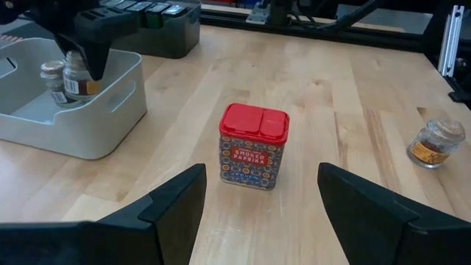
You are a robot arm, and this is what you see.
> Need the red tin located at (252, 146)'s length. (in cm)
My estimate is 9.0 cm.
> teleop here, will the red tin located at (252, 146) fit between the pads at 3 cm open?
no
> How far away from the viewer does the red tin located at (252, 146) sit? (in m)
About 0.228 m from the camera.
